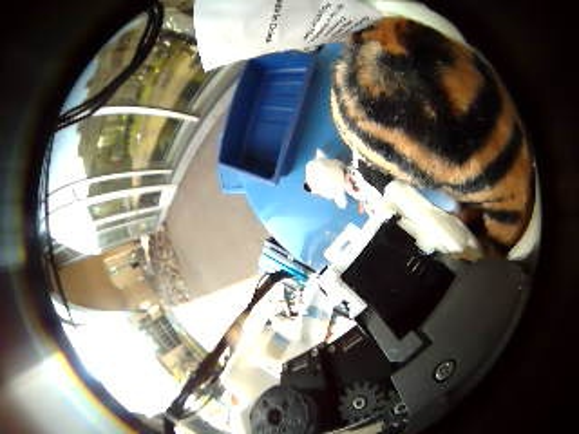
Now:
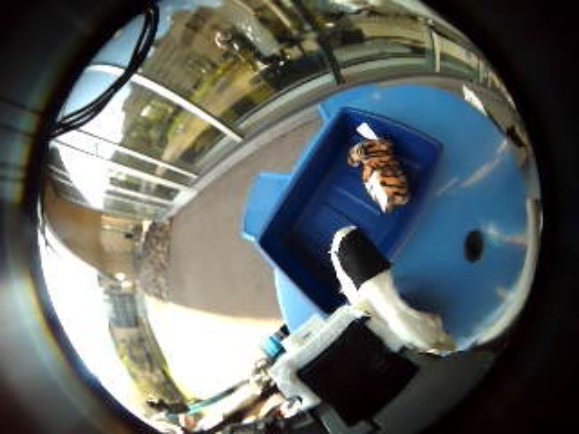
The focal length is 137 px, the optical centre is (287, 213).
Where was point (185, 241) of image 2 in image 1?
[184, 235]
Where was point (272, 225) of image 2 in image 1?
[225, 146]
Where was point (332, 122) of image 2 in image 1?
[243, 69]
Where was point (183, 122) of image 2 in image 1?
[139, 130]
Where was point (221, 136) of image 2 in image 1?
[179, 125]
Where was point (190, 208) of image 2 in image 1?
[177, 204]
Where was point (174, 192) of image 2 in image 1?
[157, 196]
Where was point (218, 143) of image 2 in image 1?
[178, 132]
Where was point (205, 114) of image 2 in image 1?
[159, 110]
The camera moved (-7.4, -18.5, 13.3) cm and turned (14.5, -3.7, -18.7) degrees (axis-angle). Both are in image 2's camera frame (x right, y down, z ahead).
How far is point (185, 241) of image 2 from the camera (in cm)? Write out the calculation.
Match in image 1: (184, 235)
Lens distortion: too large to triangulate
Depth by eye ≈ 230.5 cm
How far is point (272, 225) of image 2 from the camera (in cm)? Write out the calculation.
Match in image 1: (225, 146)
Lens distortion: too large to triangulate
Depth by eye ≈ 31.2 cm
